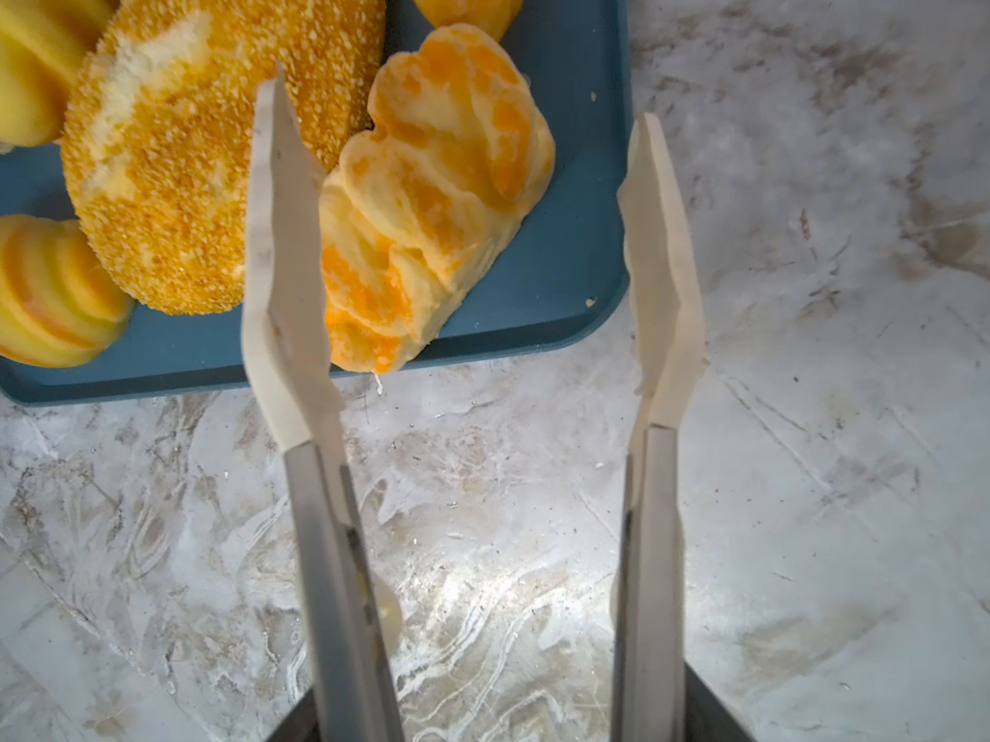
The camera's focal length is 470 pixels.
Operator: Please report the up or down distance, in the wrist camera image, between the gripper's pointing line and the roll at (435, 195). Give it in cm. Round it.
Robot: up by 8 cm
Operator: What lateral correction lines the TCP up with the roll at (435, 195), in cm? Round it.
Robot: left by 2 cm
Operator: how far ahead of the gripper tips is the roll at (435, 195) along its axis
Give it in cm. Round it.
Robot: 10 cm
